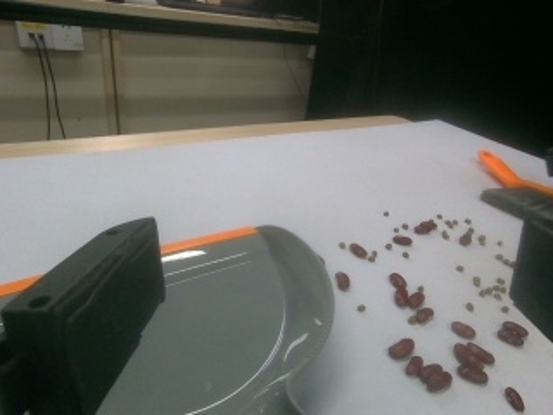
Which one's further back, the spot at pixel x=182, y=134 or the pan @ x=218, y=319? The spot at pixel x=182, y=134.
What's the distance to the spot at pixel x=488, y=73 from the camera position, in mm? 970mm.
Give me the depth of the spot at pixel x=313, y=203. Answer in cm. 35.4cm.
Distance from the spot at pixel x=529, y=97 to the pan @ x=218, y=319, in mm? 964mm.
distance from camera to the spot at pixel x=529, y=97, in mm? 858mm.
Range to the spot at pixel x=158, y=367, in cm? 18.5cm.
